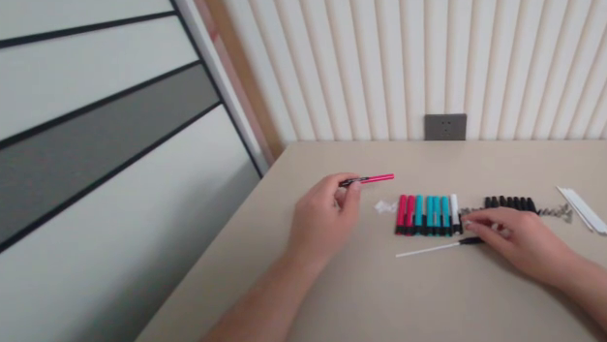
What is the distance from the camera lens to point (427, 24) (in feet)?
1.358

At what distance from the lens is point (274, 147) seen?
31.01 inches

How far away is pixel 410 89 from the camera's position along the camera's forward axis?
54.0cm

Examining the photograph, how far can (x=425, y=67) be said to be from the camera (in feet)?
1.598

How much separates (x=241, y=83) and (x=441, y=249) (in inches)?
19.89

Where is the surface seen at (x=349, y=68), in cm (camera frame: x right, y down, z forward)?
(6.5, -23.4, 53.5)

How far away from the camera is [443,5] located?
37.6 centimetres

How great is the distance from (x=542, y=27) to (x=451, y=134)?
338 mm

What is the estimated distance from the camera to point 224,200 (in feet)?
2.358

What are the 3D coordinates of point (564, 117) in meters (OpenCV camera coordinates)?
(0.509, -0.116, 0.491)

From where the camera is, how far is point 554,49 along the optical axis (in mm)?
377

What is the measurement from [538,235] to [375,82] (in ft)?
1.348

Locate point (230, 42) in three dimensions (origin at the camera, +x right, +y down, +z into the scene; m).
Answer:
(-0.132, -0.287, 0.562)

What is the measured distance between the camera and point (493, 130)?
1.871 ft

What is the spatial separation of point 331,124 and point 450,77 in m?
0.284

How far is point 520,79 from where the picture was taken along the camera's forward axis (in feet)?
1.468

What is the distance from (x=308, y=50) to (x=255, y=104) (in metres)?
0.206
